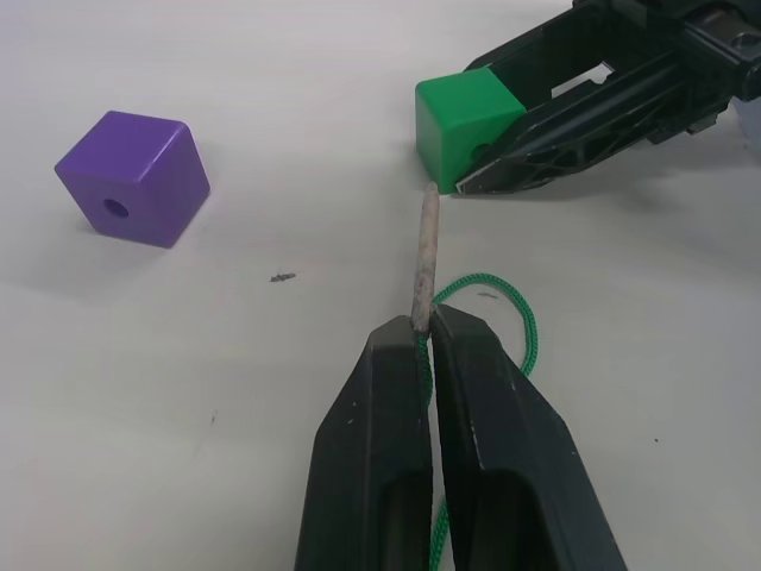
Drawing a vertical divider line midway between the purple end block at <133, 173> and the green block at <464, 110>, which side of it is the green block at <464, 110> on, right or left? Right
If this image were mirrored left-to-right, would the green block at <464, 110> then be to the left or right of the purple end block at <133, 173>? Left
